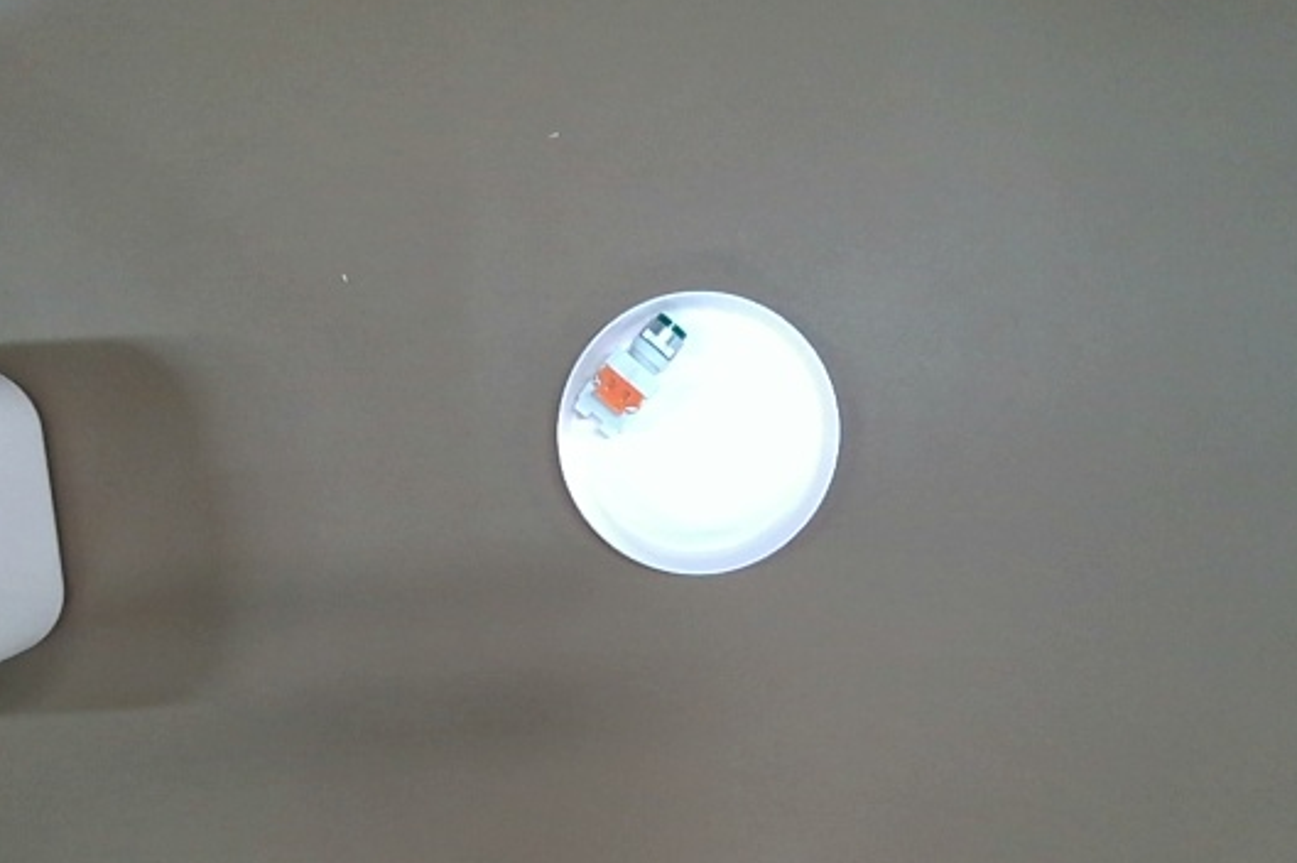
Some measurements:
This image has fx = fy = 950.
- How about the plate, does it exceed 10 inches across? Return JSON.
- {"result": false}
